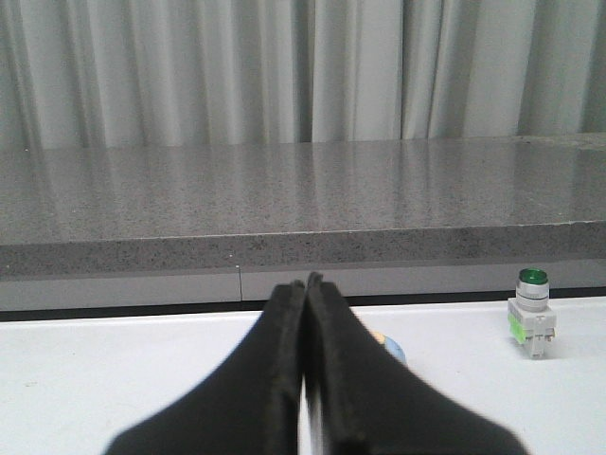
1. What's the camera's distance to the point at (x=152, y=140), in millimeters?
1167 mm
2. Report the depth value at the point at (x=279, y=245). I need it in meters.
0.516 m
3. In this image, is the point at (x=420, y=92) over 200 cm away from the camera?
no
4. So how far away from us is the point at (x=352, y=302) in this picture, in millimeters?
560 mm
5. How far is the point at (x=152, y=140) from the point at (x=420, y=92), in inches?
26.3 in
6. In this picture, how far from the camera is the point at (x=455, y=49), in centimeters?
110.3 cm
